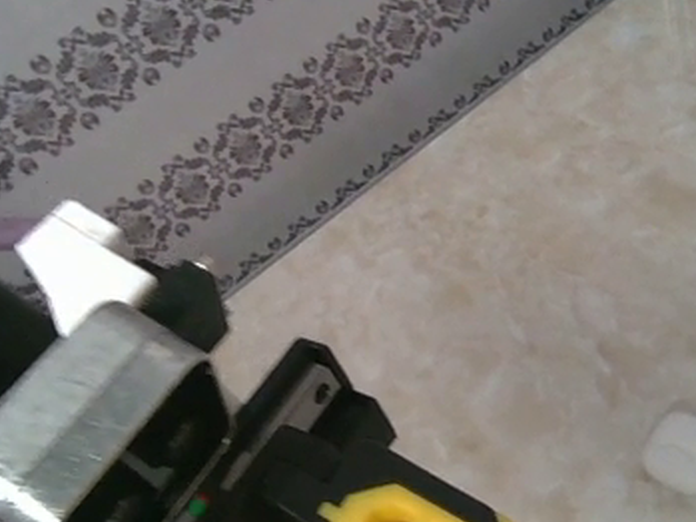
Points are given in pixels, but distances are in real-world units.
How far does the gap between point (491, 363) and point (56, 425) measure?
0.455 m

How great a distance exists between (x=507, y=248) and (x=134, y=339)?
50.9 centimetres

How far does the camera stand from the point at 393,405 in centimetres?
56.5

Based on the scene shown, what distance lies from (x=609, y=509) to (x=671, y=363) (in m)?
0.107

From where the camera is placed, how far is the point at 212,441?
6.26 inches

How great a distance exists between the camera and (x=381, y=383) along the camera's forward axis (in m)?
0.582

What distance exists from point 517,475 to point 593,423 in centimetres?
5.9

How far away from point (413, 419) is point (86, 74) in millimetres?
362

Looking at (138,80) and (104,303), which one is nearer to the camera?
(104,303)

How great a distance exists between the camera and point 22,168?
636 mm

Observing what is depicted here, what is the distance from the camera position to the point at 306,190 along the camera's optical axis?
2.555ft

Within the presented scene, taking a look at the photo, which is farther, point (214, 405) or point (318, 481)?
point (318, 481)

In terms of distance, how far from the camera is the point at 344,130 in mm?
765

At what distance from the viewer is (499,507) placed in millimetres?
482

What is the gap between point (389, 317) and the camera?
0.620 meters

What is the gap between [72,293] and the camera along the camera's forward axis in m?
0.162

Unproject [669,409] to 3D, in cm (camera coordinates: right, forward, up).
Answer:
(20.2, 47.6, -9.3)

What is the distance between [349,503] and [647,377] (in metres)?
0.380

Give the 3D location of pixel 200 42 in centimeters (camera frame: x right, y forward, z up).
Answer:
(-11.8, 65.7, 17.6)

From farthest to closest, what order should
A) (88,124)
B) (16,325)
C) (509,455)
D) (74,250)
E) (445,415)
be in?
(88,124) > (445,415) > (509,455) > (16,325) > (74,250)

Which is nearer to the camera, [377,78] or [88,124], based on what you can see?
[88,124]

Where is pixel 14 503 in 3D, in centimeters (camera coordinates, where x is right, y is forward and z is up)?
(-5.1, 12.0, -3.7)

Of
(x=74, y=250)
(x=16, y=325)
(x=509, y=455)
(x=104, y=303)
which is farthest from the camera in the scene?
(x=509, y=455)
